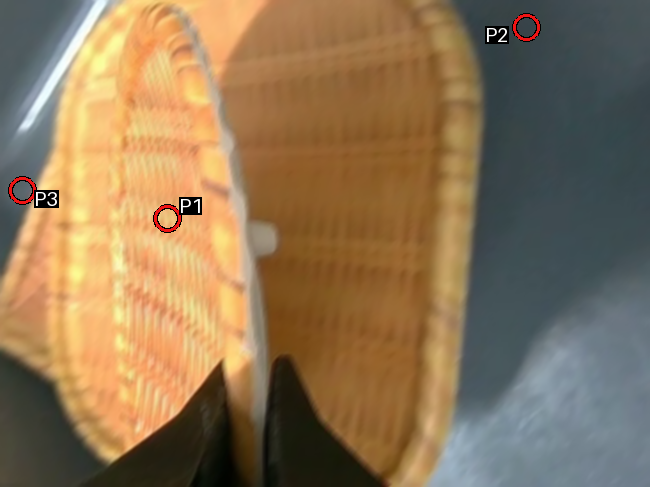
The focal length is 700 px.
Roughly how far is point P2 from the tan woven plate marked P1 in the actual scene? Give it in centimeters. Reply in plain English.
Roughly 15.0 centimetres in a straight line.
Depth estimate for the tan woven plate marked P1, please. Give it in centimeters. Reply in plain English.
The camera is 19.9 centimetres from the tan woven plate marked P1.
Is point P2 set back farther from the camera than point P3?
no
